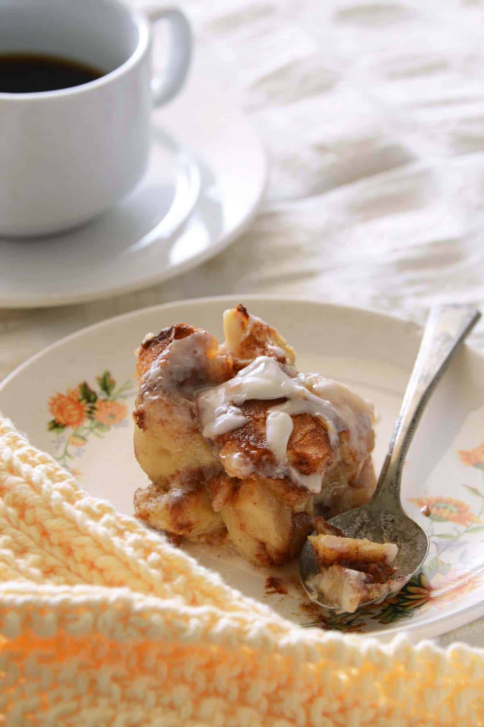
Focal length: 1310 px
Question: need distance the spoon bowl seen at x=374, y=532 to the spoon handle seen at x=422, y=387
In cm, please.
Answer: 6.5 cm

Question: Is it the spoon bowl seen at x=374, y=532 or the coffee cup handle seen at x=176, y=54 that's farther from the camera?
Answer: the coffee cup handle

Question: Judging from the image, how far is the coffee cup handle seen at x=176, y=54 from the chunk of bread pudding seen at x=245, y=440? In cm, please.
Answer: 24.9 cm

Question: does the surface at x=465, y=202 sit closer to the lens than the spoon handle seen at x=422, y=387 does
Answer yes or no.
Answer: no

